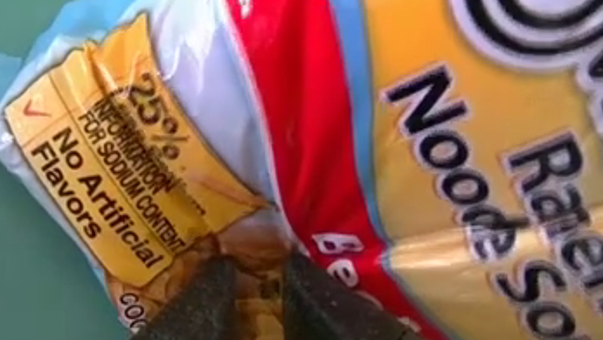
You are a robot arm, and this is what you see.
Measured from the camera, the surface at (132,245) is 3.6 inches away.
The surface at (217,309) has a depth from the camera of 3.1 inches.
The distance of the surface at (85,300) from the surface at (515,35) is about 3.2 inches.
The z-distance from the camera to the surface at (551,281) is 3.7 inches.
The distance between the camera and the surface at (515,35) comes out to 3.2 inches.
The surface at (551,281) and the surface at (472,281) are 0.5 inches apart.
